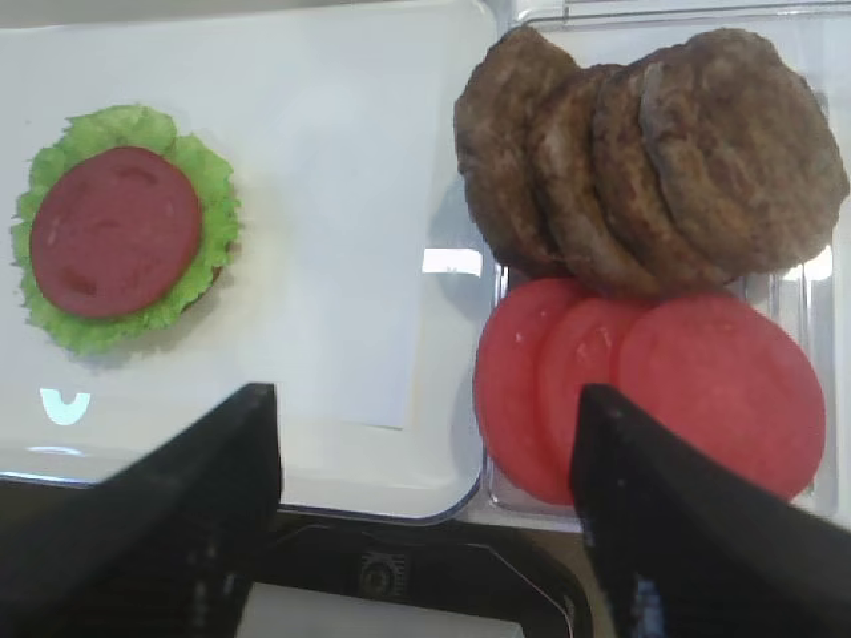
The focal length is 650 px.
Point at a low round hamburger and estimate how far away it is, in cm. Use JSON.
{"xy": [125, 233], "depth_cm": 29.5}
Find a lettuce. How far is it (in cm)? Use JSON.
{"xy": [134, 125], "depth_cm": 31.0}
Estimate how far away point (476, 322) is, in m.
0.281
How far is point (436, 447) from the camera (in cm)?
27.4
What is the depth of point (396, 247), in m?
0.296
